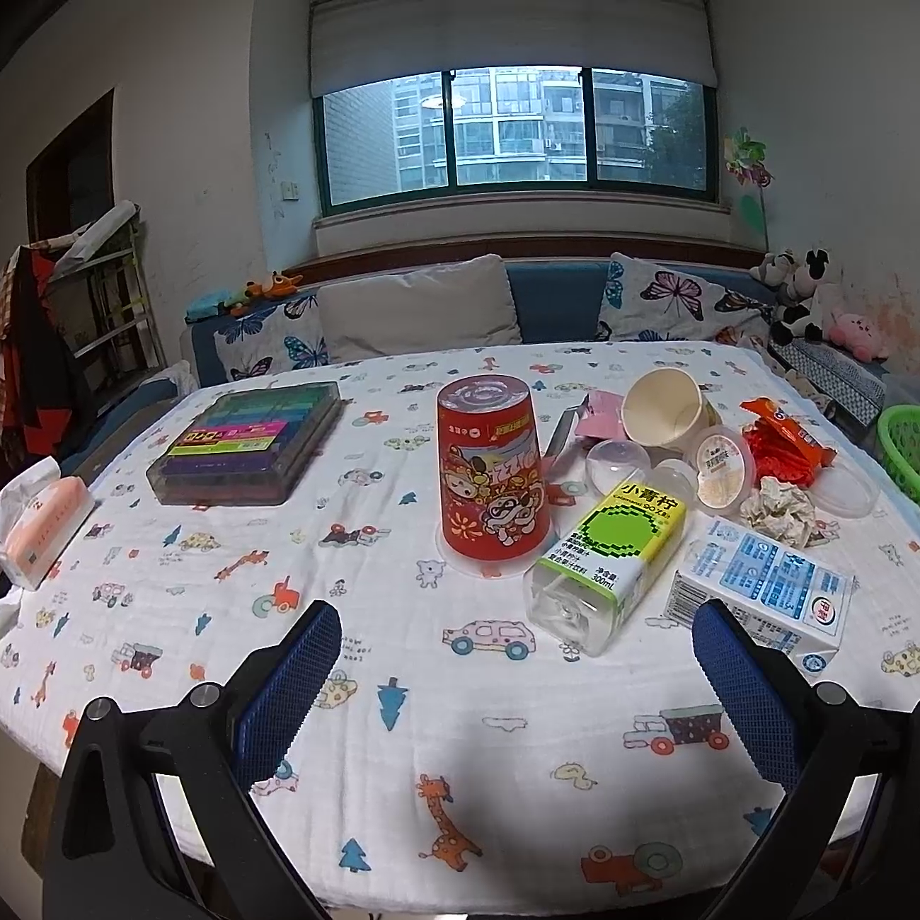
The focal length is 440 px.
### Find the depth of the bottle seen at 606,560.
around 9.2 inches

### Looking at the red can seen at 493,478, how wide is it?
around 2.6 inches

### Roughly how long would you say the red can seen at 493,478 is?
around 5.3 inches

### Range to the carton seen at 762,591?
around 8.1 inches

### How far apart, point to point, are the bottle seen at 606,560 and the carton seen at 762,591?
around 3.6 inches

